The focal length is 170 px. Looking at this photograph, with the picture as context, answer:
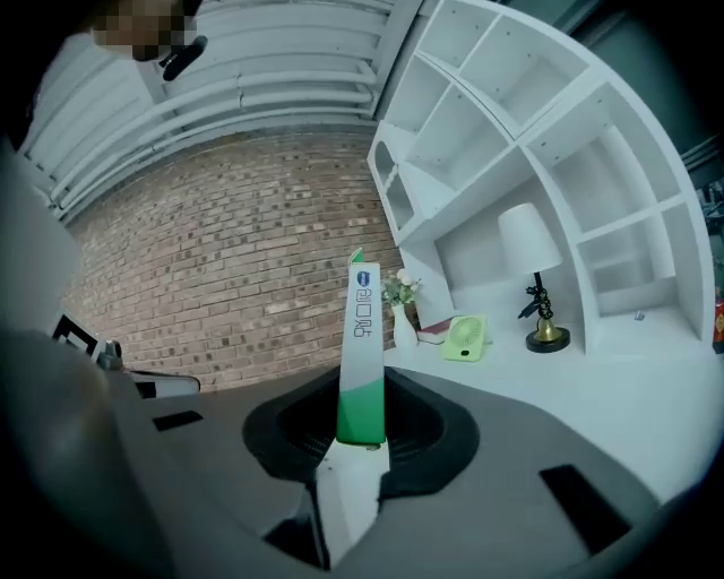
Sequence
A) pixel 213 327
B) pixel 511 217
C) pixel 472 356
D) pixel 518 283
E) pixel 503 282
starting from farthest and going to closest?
pixel 213 327 > pixel 503 282 > pixel 518 283 > pixel 472 356 > pixel 511 217

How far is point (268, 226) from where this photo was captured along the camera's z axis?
882 mm

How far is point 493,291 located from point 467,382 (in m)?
0.562

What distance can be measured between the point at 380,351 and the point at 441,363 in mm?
501

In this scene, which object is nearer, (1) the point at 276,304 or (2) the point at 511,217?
(2) the point at 511,217

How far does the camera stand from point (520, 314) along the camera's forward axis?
39.2 centimetres

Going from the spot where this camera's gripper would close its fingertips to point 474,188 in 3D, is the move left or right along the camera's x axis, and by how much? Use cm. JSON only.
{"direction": "right", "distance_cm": 35.6}

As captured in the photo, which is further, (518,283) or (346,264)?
(346,264)

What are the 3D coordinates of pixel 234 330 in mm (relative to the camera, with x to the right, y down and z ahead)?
(-658, 237, 744)

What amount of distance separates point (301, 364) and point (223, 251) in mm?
753

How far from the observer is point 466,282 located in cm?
85.9

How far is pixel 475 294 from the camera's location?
811 mm

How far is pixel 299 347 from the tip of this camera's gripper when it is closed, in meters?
0.824

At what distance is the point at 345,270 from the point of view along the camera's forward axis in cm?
95.0

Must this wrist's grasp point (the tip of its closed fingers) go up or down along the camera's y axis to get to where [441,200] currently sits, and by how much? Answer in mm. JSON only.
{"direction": "up", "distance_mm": 422}

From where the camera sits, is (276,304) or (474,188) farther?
(276,304)

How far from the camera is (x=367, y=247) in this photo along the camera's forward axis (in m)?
1.009

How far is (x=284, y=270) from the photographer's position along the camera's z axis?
2.838ft

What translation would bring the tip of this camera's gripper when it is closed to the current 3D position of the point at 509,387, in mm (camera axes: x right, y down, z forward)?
(304, 156, 147)

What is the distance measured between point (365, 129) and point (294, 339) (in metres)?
1.766

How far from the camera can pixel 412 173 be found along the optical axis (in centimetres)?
66.5

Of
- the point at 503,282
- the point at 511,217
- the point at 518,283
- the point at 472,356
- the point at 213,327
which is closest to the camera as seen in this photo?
the point at 511,217

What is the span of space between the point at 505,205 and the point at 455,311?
60.5cm

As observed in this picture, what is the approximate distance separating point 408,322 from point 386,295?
0.159 metres

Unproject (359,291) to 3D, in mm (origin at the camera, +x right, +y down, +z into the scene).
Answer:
(-3, 4, 116)

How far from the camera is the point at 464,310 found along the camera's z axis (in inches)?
35.47

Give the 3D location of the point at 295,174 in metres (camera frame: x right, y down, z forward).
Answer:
(-0.446, -0.730, 0.982)
